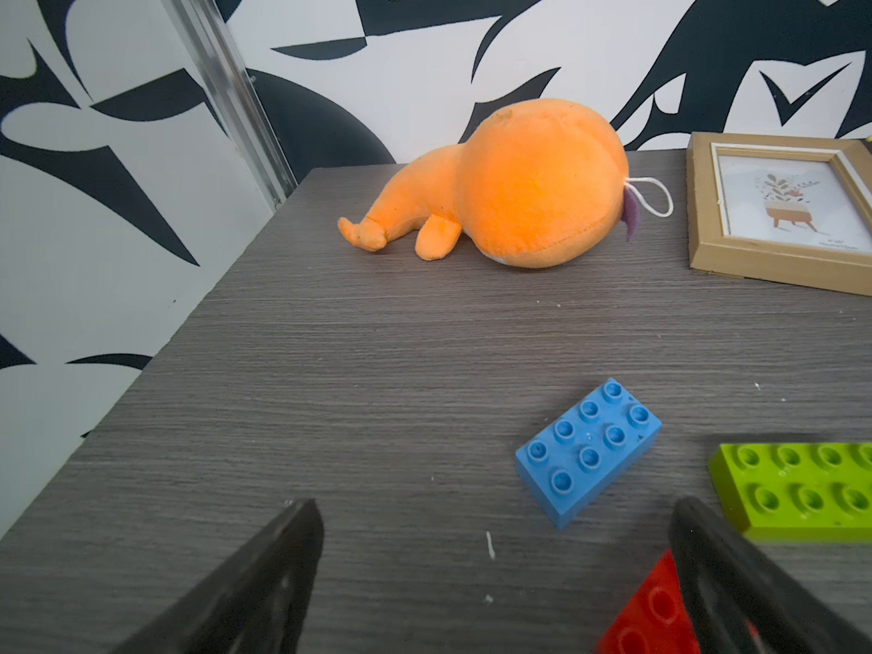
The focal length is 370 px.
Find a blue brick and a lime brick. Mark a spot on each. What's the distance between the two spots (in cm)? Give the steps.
Blue brick: pixel (586, 448), depth ≈ 16.0 cm
Lime brick: pixel (797, 491), depth ≈ 14.3 cm
Difference in the image plane ≈ 7.9 cm
Depth difference = 16.0 − 14.3 = 1.7 cm
Straight-line distance = √(difference in the image plane² + depth difference²) = √(7.9² + 1.7²) = 8.1 cm
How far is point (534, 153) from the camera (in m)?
0.226
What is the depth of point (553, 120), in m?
0.229
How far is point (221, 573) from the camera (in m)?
0.072
